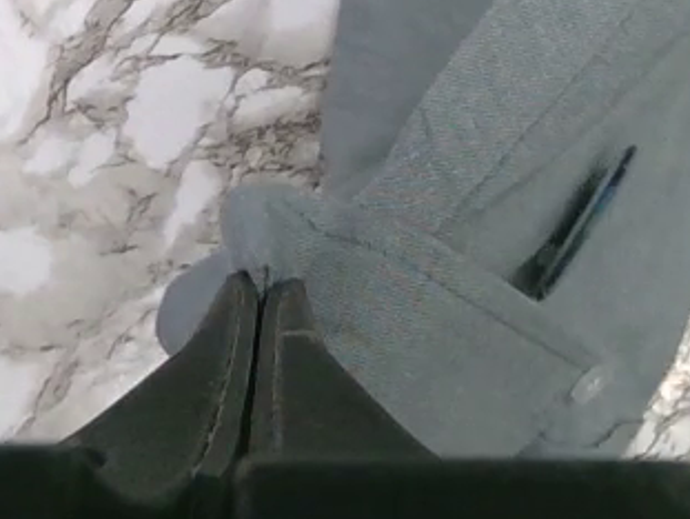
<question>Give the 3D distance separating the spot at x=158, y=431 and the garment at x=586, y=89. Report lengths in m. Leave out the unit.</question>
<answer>0.130</answer>
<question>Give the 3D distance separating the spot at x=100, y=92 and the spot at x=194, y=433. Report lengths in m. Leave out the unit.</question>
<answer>0.341</answer>
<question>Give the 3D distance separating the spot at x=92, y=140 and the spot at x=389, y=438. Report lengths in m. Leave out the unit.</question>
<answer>0.339</answer>
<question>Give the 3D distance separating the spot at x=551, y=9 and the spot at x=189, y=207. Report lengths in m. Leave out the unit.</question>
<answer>0.247</answer>
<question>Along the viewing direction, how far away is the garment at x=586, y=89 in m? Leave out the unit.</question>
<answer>0.181</answer>
